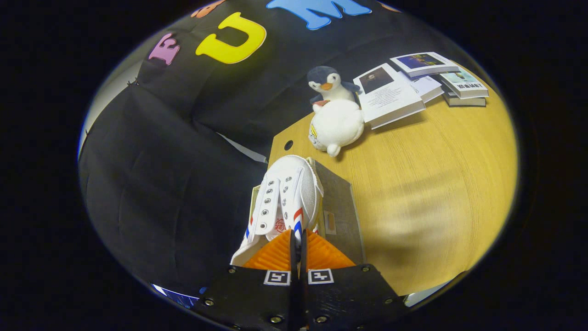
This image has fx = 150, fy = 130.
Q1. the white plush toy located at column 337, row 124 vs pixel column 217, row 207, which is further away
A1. pixel column 217, row 207

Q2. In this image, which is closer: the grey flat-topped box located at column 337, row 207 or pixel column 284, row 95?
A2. grey flat-topped box located at column 337, row 207

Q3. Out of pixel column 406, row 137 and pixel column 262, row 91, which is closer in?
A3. pixel column 406, row 137

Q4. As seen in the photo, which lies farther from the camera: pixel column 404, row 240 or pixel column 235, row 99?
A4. pixel column 235, row 99

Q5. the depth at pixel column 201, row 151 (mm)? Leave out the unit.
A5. 801

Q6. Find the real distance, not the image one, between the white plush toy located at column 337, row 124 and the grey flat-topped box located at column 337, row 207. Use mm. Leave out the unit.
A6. 244

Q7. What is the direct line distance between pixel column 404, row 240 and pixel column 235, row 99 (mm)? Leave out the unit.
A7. 941

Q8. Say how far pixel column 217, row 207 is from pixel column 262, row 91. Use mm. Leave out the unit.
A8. 787

